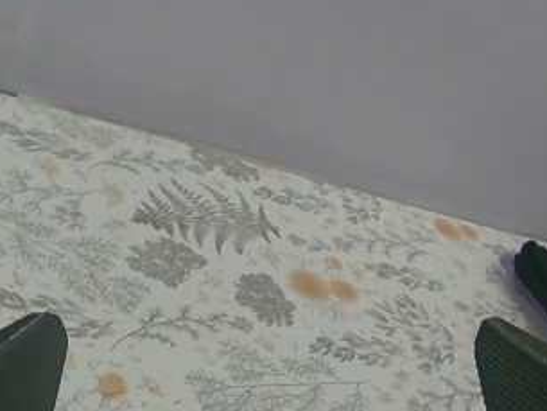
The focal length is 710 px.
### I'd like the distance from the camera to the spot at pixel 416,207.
about 92.4 cm

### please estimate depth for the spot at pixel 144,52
about 70.0 cm

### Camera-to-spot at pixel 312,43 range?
about 73.6 cm

